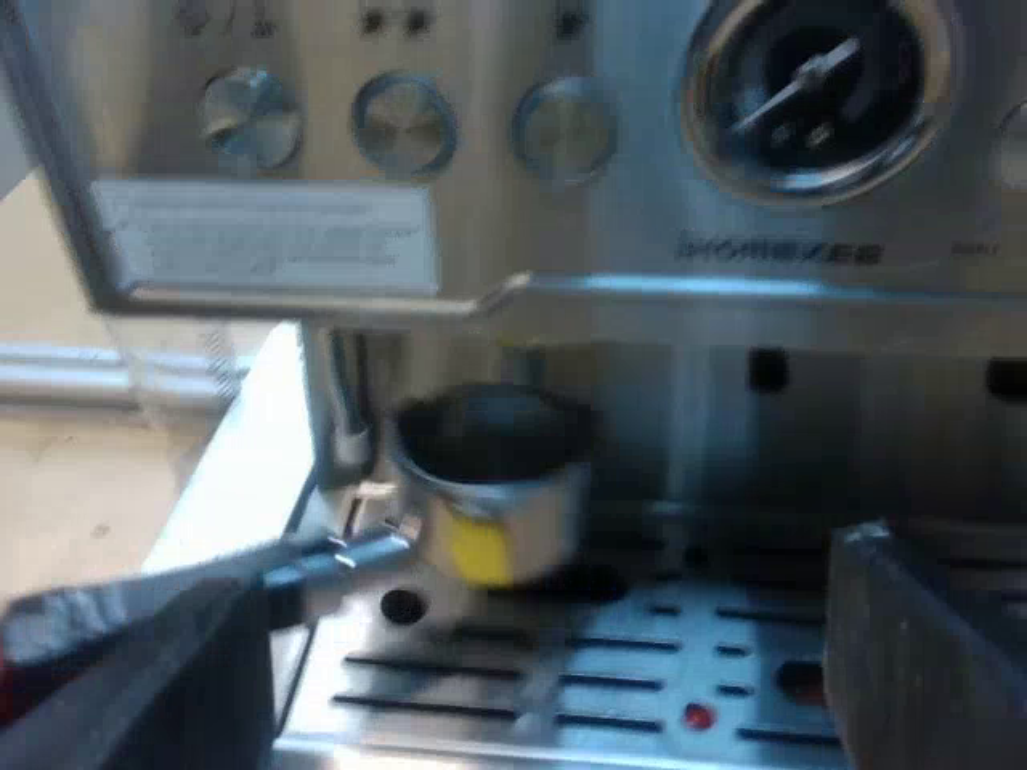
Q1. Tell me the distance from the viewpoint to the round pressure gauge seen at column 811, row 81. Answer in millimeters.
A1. 174 millimeters

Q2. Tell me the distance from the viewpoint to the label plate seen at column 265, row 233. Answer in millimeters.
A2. 207 millimeters

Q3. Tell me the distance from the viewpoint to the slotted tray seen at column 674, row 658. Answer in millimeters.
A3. 352 millimeters

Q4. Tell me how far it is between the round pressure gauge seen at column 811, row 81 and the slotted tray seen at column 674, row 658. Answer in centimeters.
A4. 23 centimeters

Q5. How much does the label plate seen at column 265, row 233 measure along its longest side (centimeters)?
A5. 7 centimeters

